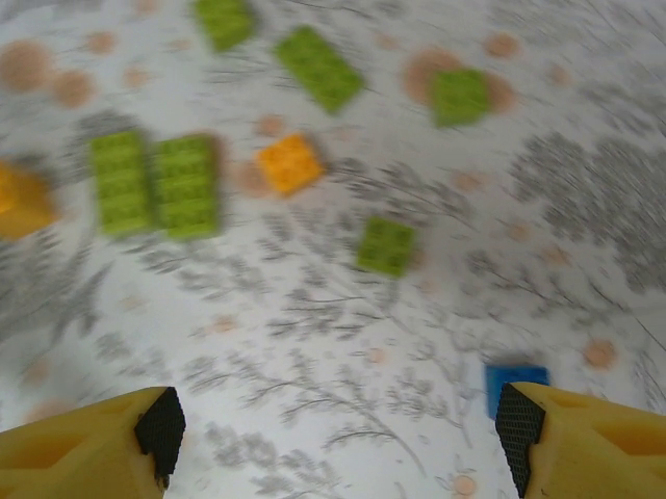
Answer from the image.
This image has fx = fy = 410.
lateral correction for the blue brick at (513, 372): Right
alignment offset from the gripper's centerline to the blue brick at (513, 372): Right 104 mm, down 94 mm
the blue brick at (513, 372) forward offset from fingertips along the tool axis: 113 mm
